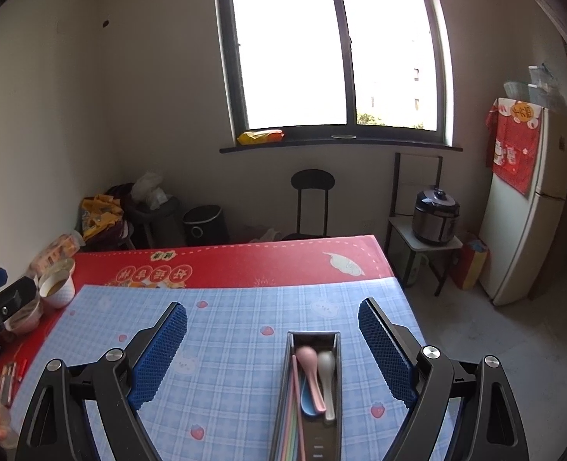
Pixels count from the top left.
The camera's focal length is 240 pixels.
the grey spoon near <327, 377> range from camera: 0.341 meters
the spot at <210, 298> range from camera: 0.557 meters
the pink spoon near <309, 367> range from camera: 0.355 meters
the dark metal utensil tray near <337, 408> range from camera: 0.273 meters
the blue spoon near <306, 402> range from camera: 0.307 meters
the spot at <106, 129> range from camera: 1.155 meters
